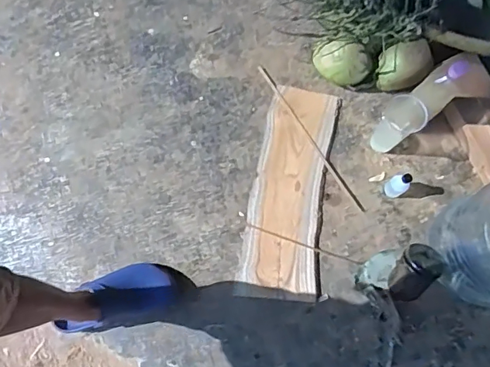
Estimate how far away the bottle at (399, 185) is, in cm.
105.1
